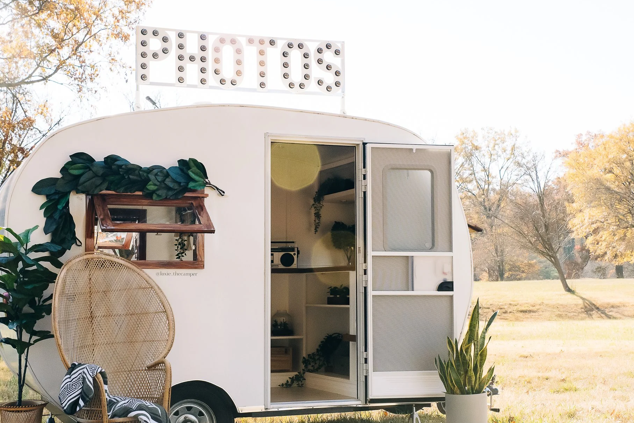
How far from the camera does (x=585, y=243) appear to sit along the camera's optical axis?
33.4 metres

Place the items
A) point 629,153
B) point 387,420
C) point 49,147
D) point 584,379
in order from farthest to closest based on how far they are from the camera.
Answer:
point 629,153 > point 584,379 > point 387,420 > point 49,147

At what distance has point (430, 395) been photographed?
6.42 meters

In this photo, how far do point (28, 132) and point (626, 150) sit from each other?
74.6 ft

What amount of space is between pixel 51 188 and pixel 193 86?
58.4 inches

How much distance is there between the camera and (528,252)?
31.4 meters

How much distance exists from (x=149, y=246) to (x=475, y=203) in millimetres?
26531

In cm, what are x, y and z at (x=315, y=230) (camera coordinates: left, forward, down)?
(2, 849, 20)

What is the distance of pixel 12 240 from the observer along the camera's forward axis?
18.7ft

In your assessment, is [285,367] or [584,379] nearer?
[285,367]

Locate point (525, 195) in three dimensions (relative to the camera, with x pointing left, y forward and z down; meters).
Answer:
(-7.96, 30.56, -0.61)

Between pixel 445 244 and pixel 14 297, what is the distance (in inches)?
133

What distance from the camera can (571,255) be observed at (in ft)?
128

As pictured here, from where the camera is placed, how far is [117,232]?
575 centimetres

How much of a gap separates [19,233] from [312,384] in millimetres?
3428

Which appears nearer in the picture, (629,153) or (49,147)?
(49,147)

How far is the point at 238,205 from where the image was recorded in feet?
20.2

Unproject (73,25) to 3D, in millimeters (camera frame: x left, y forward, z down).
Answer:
(4381, 14318, -3345)

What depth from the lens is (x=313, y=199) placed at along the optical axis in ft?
27.8

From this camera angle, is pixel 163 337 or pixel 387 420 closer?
pixel 163 337

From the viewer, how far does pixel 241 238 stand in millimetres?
6133

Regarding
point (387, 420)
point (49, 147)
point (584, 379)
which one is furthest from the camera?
point (584, 379)

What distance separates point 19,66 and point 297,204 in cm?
772
